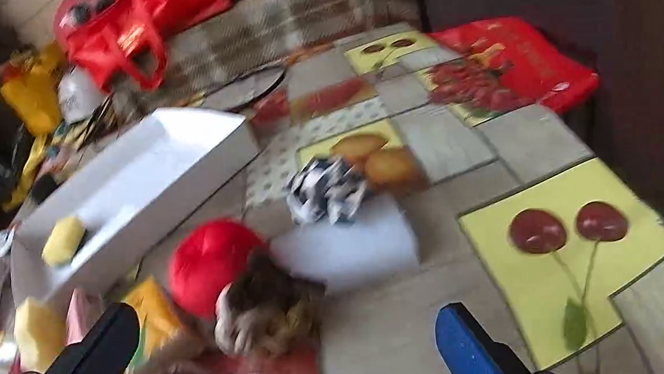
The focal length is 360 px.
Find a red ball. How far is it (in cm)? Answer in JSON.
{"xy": [214, 267], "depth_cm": 19.1}
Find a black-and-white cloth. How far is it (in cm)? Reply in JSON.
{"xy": [326, 192], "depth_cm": 21.7}
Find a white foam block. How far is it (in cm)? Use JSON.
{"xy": [349, 250], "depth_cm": 20.4}
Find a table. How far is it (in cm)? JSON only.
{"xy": [407, 331], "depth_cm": 16.9}
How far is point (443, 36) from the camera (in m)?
0.619
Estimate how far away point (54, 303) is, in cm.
24.8
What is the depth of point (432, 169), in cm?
25.3
